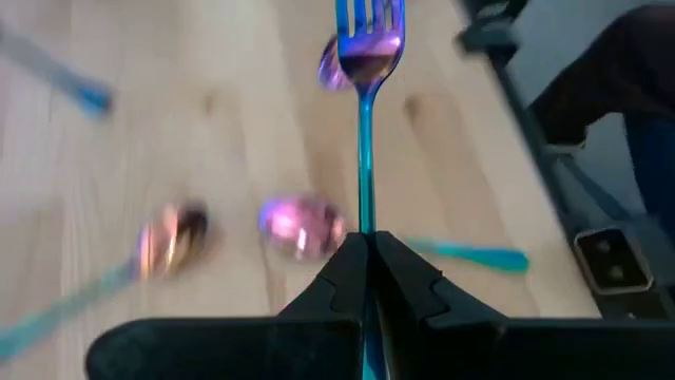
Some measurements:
(1) Which has the lower depth value, the spot at pixel (230,24) or the spot at pixel (120,197)?
Solution: spot at pixel (120,197)
(2) Which has the lower depth value, the spot at pixel (640,335) or the spot at pixel (532,270)?
Solution: spot at pixel (640,335)
(3) Which has the lower depth value, the spot at pixel (219,223) or the spot at pixel (213,41)?
Solution: spot at pixel (219,223)
(4) How far does the spot at pixel (510,71) lie from the point of view of this shot, in centimeters? Just the number.
Solution: 32.5
(5) Find the real distance, not the image one, between the spot at pixel (219,223) and the spot at pixel (120,197). Measure in centimeters. Just the number.
Solution: 8.0
